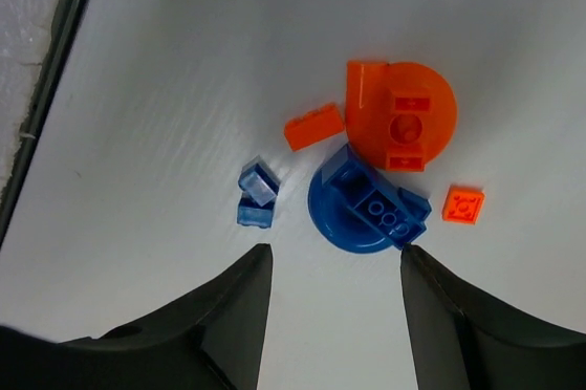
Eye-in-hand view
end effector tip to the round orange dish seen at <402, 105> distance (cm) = 6.2
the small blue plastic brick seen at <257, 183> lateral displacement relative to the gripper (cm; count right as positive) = -3.4
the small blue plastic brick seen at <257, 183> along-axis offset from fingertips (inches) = 1.6
